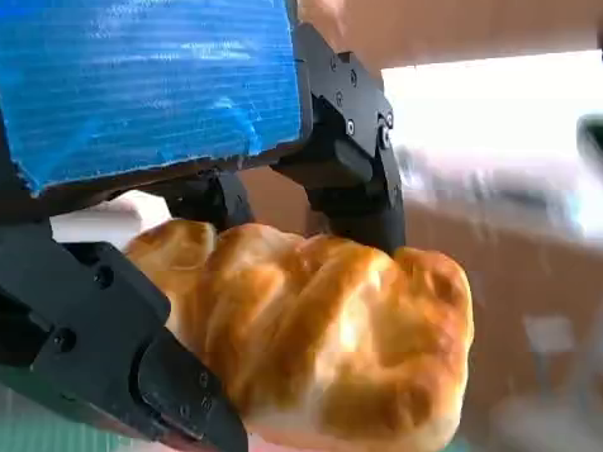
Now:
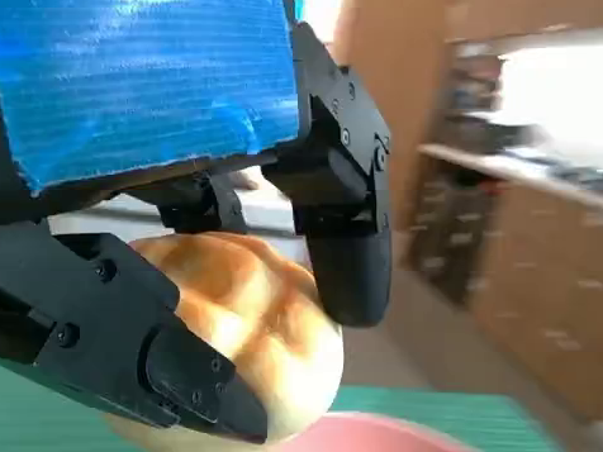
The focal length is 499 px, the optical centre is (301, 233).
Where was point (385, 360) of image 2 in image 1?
hidden
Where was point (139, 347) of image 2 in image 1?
on the gripper
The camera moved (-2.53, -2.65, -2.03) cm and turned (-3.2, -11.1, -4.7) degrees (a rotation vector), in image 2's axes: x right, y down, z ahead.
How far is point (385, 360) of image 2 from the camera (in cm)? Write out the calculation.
In image 1: hidden, so can't triangulate
Depth: about 205.4 cm
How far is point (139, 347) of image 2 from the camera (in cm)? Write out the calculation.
In image 1: it moves with the camera, so can't triangulate
Depth: about 8.7 cm
